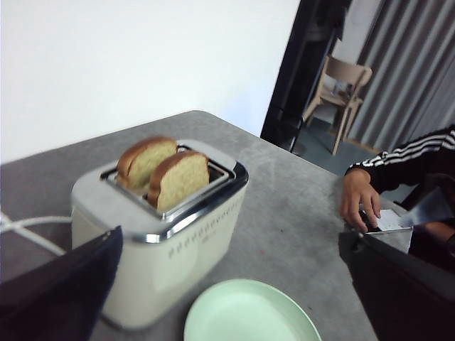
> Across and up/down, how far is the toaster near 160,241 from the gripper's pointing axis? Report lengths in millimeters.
Left by 82 mm, down by 131 mm
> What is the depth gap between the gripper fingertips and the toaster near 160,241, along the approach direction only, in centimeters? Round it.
20 cm
